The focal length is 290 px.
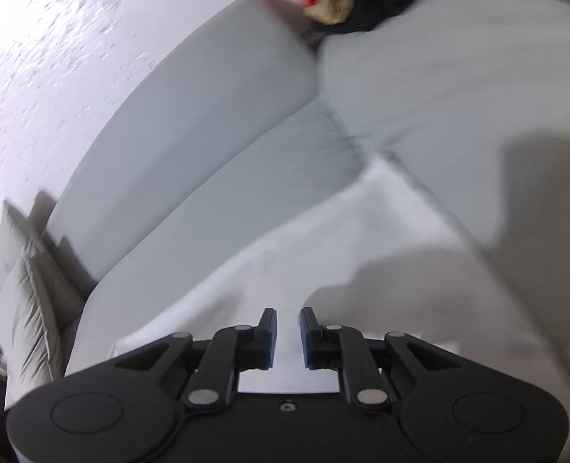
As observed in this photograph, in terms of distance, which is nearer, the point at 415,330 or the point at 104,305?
the point at 415,330

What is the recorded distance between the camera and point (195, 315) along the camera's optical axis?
0.861 ft

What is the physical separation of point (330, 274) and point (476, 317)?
102 mm

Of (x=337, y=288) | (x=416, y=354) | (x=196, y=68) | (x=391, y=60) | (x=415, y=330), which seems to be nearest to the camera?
(x=416, y=354)

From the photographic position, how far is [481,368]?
5.7 centimetres

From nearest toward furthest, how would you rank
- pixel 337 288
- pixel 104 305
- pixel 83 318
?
pixel 337 288 < pixel 104 305 < pixel 83 318

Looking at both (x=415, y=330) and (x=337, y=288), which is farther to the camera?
(x=337, y=288)

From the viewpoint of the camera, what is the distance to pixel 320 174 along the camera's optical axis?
0.932 ft

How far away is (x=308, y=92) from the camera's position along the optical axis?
418 mm

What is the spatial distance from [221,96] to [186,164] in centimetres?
14.0

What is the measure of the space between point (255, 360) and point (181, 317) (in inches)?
8.52

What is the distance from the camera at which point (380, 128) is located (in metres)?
0.23

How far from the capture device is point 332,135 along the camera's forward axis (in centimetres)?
32.0

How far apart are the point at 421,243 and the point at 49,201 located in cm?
103.3

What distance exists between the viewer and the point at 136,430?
0.04 meters

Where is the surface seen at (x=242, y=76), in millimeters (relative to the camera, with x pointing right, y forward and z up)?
(-71, 420, 256)

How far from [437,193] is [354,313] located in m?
0.09

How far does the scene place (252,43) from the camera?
0.40 metres

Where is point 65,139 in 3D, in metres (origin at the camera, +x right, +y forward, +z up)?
(-0.605, 0.592, 0.264)

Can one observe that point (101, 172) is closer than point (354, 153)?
No

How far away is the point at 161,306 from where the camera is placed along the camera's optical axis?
1.059ft

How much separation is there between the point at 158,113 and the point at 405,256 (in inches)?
19.53

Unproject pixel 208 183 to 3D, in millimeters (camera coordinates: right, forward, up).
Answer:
(-132, 478, 83)
